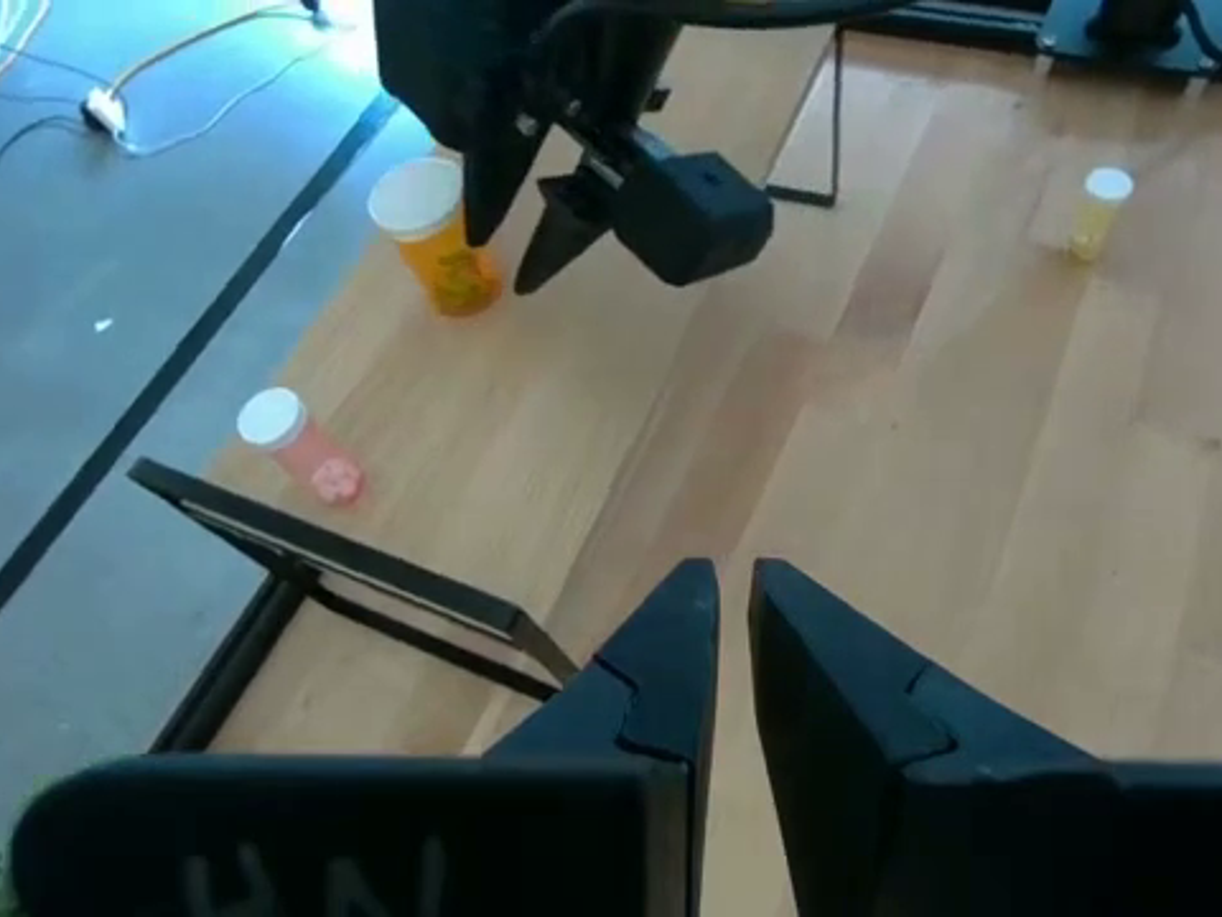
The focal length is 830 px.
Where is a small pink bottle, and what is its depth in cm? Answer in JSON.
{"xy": [278, 429], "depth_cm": 32.7}
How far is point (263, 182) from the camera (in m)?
1.942
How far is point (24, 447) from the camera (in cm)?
167.9
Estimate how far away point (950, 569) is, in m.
0.463
